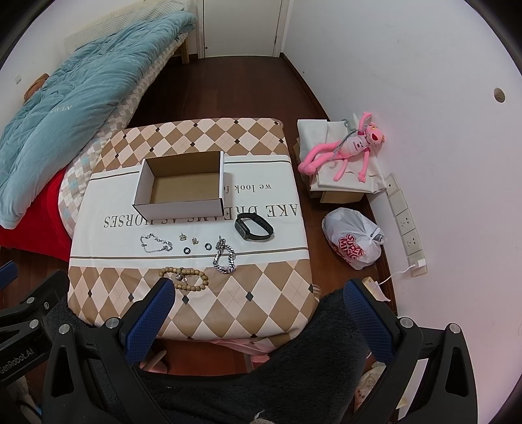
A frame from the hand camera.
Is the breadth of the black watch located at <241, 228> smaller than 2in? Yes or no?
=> no
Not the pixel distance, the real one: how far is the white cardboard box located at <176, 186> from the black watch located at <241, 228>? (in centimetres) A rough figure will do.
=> Straight line: 19cm.
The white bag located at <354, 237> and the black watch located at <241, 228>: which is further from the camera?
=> The white bag is the more distant one.
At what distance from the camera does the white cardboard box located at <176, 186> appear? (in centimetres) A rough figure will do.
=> About 43cm from the camera.
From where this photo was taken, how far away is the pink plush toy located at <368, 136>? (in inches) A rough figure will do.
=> It's about 28in away.
